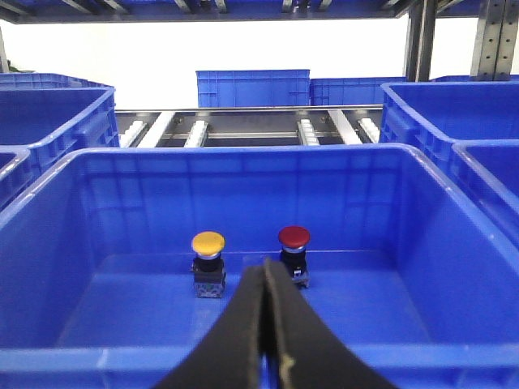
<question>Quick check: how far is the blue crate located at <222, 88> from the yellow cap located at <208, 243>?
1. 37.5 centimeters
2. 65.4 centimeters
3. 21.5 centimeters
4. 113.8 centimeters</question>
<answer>4</answer>
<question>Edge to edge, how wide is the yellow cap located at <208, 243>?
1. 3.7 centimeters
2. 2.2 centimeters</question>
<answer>1</answer>
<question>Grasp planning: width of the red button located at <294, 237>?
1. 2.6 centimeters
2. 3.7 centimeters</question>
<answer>2</answer>
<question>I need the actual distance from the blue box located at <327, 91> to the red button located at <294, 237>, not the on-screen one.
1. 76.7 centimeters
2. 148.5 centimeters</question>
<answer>2</answer>
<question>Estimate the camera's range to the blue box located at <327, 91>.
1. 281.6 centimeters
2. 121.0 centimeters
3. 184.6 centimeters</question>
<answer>3</answer>
